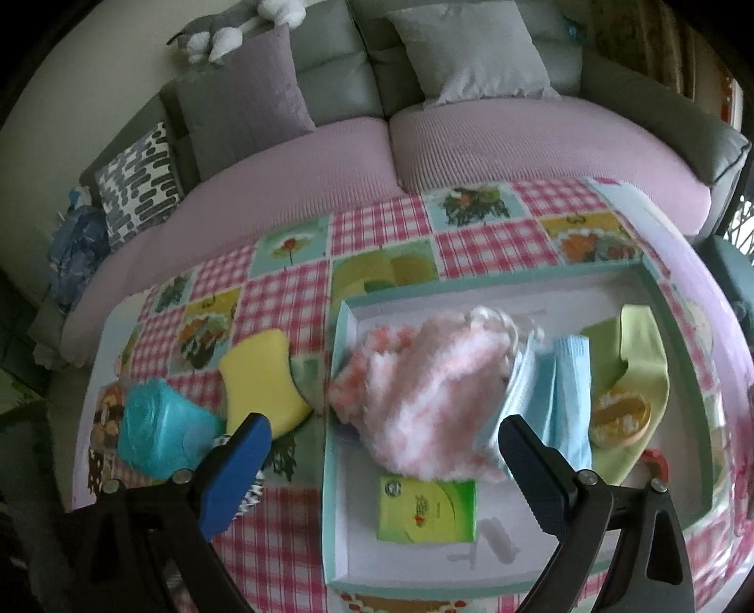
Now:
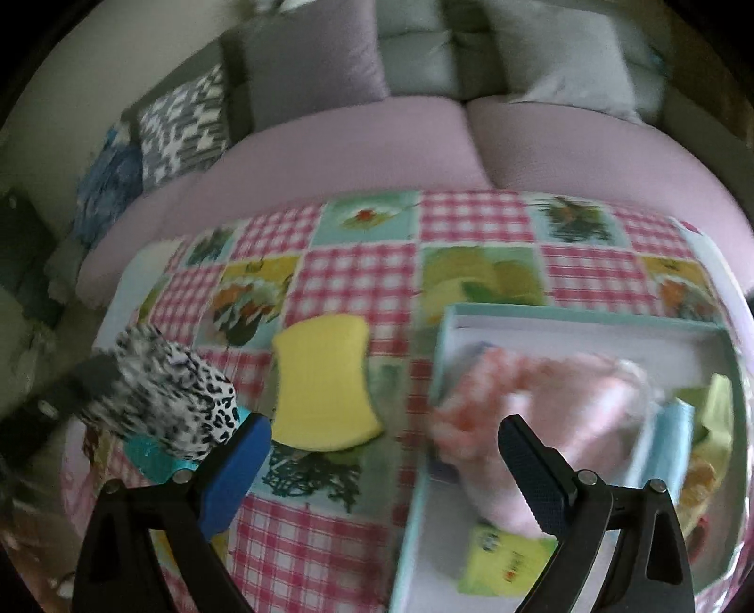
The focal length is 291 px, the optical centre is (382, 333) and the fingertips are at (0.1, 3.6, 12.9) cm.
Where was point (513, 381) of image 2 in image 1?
[395, 349]
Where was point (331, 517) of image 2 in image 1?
[278, 489]
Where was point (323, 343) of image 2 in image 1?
[258, 353]
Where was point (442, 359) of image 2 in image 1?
[340, 344]
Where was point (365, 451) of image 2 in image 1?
[299, 431]
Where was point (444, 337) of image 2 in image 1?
[339, 327]
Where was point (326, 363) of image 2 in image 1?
[258, 365]
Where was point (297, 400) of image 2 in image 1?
[242, 401]
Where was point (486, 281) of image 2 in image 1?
[385, 276]
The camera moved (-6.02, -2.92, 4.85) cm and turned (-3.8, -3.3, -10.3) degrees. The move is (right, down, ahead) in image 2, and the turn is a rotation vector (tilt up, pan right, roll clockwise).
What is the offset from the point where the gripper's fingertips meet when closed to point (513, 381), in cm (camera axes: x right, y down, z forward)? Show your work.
In image 1: (395, 349)
Lens distortion: too large to triangulate
Estimated depth ~ 16.3 cm
Right of the camera ~ 8.0 cm
Down from the camera ~ 2.9 cm
From the fingertips = (right, down, depth) - fingertips = (8.0, 2.9, 16.3) - (0.1, 3.6, 12.9) = (7.9, -0.7, 3.4) cm
Between the fingers? no
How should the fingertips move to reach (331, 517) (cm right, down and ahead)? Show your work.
In image 1: (278, 489)
Lens distortion: too large to triangulate
Estimated depth ~ 17.3 cm
Right of the camera ~ -3.6 cm
Down from the camera ~ 13.0 cm
From the fingertips = (right, down, depth) - fingertips = (-3.6, 13.0, 17.3) - (0.1, 3.6, 12.9) = (-3.7, 9.4, 4.4) cm
Between the fingers? no
